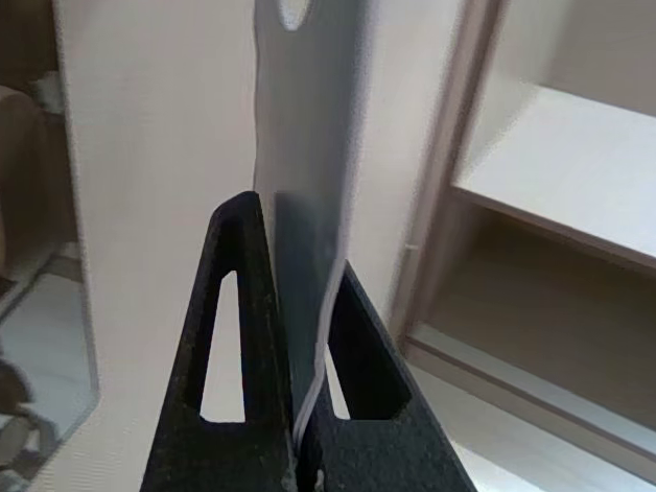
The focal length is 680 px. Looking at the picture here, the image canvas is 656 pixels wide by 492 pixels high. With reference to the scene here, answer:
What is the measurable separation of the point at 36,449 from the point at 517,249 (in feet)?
4.801

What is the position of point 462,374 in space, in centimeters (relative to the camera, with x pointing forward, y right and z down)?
(130.0, 22.9, 22.9)

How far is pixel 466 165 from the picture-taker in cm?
110.2

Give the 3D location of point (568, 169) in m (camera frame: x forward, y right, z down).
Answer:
(1.193, 0.375, -0.124)

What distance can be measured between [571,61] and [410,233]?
0.509 meters

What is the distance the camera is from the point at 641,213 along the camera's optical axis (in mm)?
1134

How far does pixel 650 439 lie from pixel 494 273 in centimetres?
40.7

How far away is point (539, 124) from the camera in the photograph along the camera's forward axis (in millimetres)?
1288

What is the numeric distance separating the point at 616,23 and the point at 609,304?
545 mm

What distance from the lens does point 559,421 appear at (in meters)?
1.254

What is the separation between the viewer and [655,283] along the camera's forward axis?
157.4 cm

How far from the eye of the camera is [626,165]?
4.041ft

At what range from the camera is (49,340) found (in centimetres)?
16.3

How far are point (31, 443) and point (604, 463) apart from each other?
3.996 feet

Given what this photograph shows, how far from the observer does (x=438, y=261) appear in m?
1.205

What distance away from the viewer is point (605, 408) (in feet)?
4.228

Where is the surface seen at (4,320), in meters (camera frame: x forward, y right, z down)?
(0.142, -0.072, 0.016)
